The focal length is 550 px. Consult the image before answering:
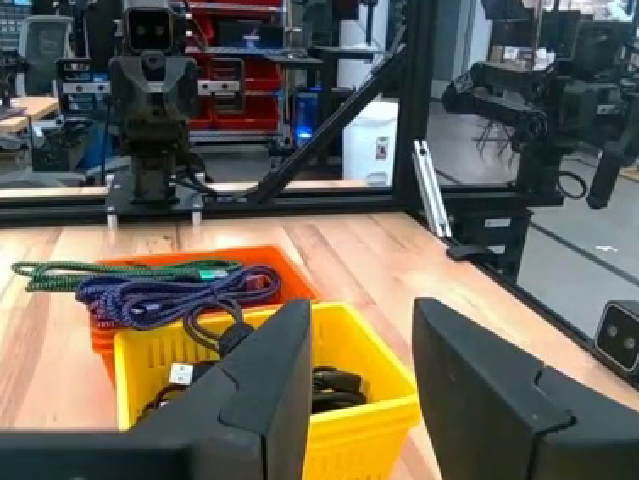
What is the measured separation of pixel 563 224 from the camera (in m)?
3.513

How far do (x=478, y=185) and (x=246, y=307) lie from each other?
611 millimetres

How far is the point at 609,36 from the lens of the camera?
2.740 feet

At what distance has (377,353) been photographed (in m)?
0.331

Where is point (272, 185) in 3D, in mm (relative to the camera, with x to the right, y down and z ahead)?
(-67, -76, 771)

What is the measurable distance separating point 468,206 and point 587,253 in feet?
8.474

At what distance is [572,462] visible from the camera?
53 mm

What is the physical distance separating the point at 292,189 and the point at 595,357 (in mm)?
482

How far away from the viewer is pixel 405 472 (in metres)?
0.332

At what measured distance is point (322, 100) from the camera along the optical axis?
425.3 cm

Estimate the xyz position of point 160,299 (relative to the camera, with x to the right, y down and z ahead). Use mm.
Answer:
(-99, 37, 342)

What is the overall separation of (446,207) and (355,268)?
0.905 ft

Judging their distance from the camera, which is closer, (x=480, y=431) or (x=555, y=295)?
(x=480, y=431)

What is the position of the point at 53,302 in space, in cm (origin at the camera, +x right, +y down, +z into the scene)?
(-24.9, 5.9, 51.2)

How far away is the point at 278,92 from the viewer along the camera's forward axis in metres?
4.349

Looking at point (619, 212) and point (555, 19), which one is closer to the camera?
point (555, 19)

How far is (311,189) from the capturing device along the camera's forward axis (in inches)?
32.76

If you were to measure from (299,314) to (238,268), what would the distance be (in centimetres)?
33.3

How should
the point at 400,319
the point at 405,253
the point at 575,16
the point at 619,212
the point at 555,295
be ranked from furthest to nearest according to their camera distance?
1. the point at 619,212
2. the point at 555,295
3. the point at 575,16
4. the point at 405,253
5. the point at 400,319

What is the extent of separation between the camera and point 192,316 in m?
0.347

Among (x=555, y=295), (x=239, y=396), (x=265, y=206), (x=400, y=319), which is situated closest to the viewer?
(x=239, y=396)

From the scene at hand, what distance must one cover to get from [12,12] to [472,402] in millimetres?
4559
